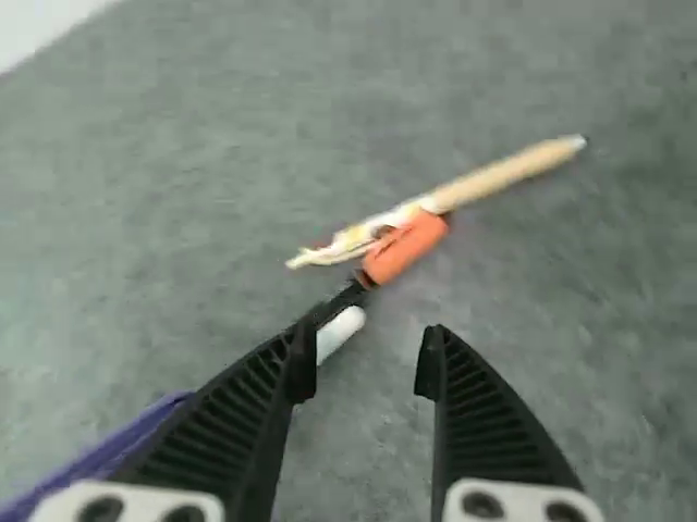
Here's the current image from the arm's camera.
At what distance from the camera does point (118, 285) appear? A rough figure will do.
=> Close to 303 millimeters.
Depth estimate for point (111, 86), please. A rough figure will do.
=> About 357 millimeters.
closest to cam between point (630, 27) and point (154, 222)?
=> I'd say point (630, 27).
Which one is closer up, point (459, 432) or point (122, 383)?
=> Going with point (459, 432).
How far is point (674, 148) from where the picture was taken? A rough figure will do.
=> The depth is 199 millimeters.
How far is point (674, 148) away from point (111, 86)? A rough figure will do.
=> They're about 354 millimeters apart.
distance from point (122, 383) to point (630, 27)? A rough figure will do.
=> approx 313 millimeters
